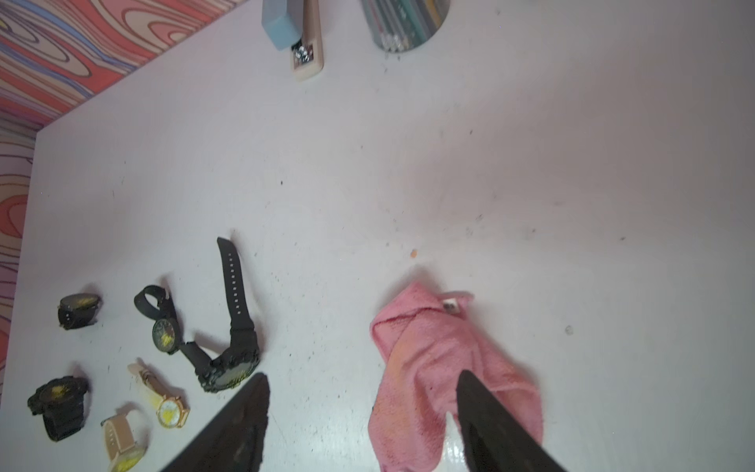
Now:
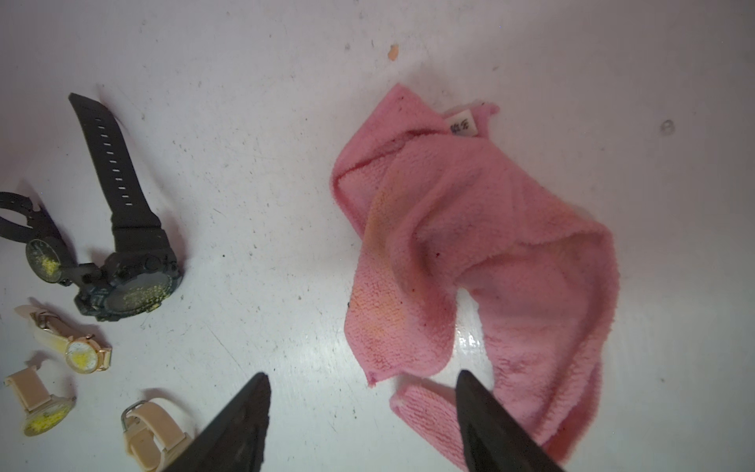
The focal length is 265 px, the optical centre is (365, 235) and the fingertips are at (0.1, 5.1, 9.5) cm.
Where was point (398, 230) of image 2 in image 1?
[408, 368]
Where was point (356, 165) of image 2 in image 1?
[387, 320]
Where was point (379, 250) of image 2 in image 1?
[396, 376]
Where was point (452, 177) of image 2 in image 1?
[443, 342]
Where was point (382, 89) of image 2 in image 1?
[406, 272]
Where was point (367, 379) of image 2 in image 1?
[380, 470]
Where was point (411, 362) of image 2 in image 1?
[412, 461]
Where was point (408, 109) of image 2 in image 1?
[418, 297]
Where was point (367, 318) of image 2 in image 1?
[385, 421]
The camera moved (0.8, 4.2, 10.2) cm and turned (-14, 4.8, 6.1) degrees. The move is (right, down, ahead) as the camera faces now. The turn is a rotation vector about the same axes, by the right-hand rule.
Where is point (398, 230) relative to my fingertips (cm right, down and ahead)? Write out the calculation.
In image 1: (408, 368)
Lens distortion: small, but non-square pixels can throw off triangulation
Depth ≈ 12.5 cm
Right of the camera = (x - centre x) · depth / focal length = (398 - 365) · 12.5 / 265 = 1.6 cm
Down from the camera = (y - centre y) · depth / focal length = (230 - 235) · 12.5 / 265 = -0.2 cm
Offset = (right, down, depth) - fingertips = (1.6, -0.2, 12.5) - (0.1, 5.1, 9.5) = (1.5, -5.3, 3.0) cm
Is that point where the fingertips would close? no
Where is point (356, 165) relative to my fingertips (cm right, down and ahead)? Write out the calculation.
In image 1: (387, 320)
Lens distortion: small, but non-square pixels can throw off triangulation
Depth ≈ 13.8 cm
Right of the camera ≈ -0.4 cm
Down from the camera ≈ -3.4 cm
Offset = (right, down, depth) - fingertips = (-0.4, -3.4, 13.8) - (0.1, 5.1, 9.5) = (-0.5, -8.5, 4.3) cm
Is that point where the fingertips would close? no
